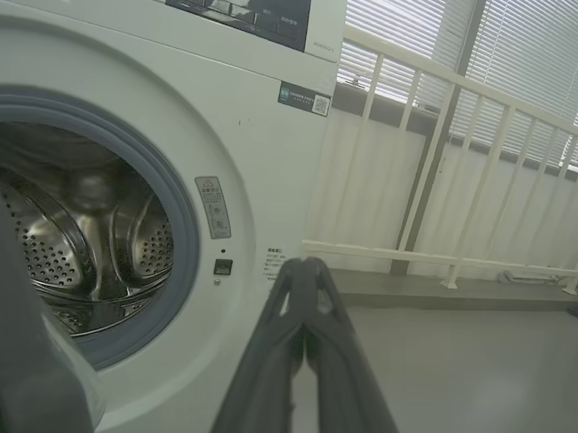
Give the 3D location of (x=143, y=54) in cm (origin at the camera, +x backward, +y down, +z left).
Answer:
(-35.2, -15.8, 14.1)

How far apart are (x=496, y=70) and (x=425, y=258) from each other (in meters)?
0.954

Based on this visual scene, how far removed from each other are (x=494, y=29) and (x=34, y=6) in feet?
5.970

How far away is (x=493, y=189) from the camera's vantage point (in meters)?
1.612

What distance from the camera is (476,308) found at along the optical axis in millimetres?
1597

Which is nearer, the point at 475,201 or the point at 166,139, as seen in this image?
the point at 166,139

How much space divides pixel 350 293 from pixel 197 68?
1.216 metres

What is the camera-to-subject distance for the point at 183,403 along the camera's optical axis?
1.598 feet

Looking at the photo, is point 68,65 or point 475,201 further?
point 475,201

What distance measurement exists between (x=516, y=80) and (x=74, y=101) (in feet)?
6.362

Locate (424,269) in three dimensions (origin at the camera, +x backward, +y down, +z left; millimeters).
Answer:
(-1725, 259, -655)

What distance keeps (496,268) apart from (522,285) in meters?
0.268

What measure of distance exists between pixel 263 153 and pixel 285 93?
0.073m

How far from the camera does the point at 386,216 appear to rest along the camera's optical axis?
5.062ft

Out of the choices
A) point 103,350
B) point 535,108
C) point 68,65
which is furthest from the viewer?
point 535,108

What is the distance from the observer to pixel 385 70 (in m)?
1.304

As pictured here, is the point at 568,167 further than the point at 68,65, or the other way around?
the point at 568,167

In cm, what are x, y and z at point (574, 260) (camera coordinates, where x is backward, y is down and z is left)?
(-199.3, 25.8, -166.5)

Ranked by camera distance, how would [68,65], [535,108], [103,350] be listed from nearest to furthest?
[68,65] < [103,350] < [535,108]

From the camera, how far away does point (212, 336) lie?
1.596 ft

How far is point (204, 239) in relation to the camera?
446 millimetres

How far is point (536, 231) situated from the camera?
1.799m

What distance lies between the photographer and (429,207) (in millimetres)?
1541
